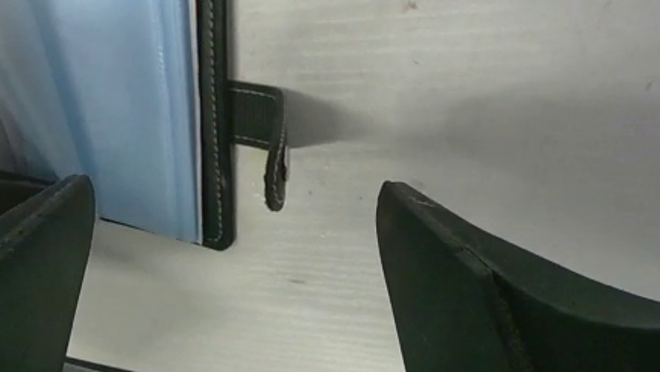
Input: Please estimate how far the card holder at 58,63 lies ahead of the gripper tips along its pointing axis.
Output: 2.7 in
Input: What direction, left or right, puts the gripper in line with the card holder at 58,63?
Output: left
